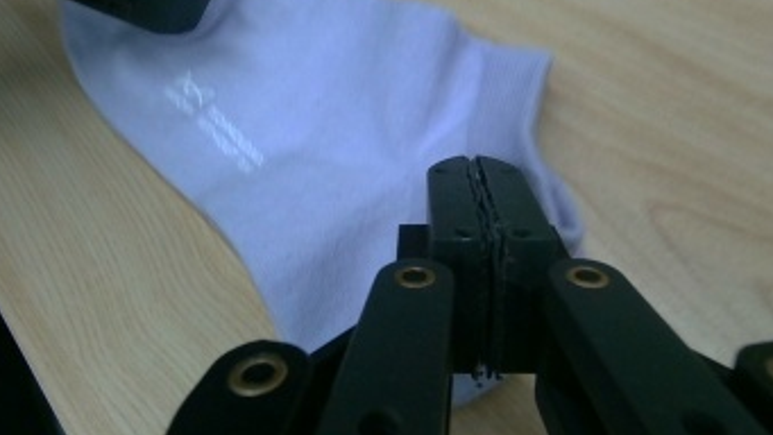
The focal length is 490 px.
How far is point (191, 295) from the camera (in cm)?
12.6
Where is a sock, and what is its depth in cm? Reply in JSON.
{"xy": [293, 109], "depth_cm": 13.3}
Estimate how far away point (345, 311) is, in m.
0.10
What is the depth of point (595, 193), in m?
0.12
